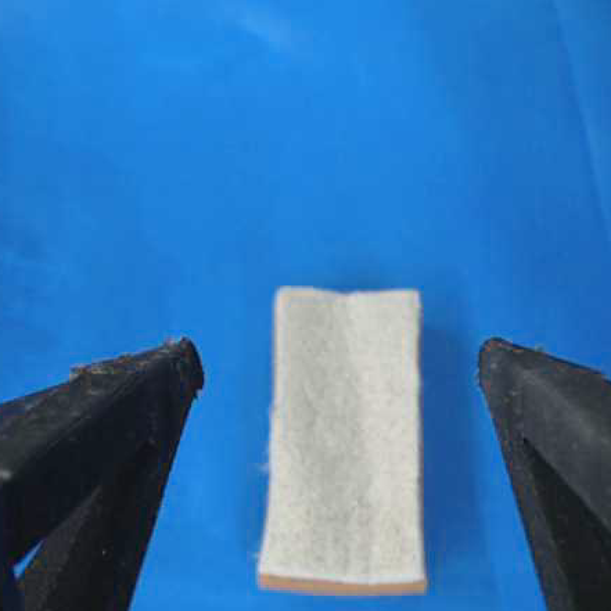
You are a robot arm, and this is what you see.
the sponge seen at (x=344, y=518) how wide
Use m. 0.054 m
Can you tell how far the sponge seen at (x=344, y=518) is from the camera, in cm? Looks like 31.1 cm.
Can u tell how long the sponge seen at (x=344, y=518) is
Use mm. 111 mm.
